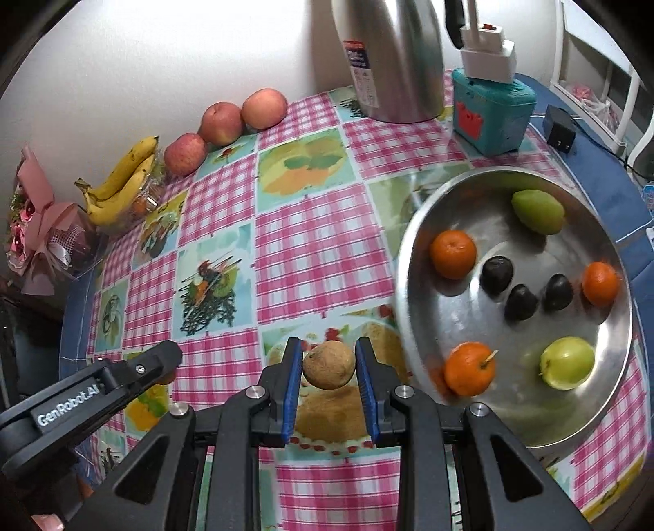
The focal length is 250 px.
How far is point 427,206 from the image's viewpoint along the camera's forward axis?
0.572 feet

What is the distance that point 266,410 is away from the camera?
0.074 metres

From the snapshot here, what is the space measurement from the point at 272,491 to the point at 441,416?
0.178 m

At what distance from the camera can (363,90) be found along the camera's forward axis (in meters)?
0.247

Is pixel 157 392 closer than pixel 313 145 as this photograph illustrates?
Yes

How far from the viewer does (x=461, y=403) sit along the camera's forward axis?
135mm

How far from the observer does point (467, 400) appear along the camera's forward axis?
13.9 centimetres

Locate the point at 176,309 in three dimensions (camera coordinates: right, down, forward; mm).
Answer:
(-175, 34, 256)

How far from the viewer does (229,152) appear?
34.7 cm

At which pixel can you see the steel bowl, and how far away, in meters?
(413,294), 0.163 meters

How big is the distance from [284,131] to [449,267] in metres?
0.302

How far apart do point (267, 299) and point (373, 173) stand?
166 millimetres

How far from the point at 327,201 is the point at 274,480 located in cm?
26.6

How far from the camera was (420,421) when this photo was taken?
0.205ft

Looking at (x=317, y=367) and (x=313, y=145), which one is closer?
(x=317, y=367)

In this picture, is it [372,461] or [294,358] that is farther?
[372,461]

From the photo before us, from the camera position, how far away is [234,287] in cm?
23.9

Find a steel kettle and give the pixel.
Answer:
(388,61)

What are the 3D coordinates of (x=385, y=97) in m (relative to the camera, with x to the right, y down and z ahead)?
(0.072, -0.222, 0.238)
